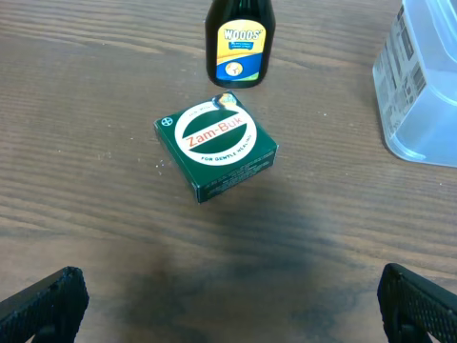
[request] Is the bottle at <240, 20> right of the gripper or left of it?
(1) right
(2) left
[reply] 1
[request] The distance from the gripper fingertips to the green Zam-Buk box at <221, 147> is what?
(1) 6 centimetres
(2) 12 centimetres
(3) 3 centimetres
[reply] 2
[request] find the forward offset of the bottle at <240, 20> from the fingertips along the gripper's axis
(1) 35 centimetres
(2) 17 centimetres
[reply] 2
